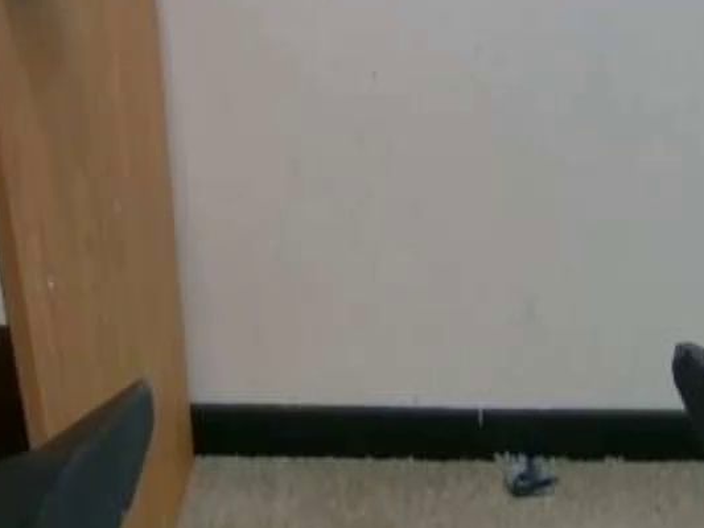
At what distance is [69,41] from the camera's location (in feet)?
1.471

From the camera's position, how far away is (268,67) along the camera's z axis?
2.169ft

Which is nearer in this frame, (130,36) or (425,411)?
(130,36)

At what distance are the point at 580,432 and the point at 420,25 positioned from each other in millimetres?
419

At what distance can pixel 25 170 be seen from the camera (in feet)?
1.276

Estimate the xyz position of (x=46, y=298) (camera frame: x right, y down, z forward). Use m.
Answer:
(-0.194, 0.017, 0.411)

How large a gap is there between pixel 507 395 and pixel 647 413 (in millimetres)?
178

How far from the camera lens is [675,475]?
2.505 ft

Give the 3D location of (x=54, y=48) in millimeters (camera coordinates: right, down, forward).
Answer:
(-192, -105, 425)

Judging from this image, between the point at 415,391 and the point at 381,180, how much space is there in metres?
0.202

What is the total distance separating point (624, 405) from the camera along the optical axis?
77.4cm

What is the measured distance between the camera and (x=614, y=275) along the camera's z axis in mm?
724

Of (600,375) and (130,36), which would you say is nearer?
(130,36)

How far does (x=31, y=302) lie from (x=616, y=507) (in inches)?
24.67

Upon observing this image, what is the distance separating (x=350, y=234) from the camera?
0.712m

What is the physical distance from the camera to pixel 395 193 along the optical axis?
0.698 m

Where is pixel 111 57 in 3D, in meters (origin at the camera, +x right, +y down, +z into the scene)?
(-0.191, -0.124, 0.524)

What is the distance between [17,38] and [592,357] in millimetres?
636

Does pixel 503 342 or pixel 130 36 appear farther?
pixel 503 342

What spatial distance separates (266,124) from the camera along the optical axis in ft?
2.224

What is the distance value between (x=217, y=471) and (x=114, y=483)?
679 millimetres
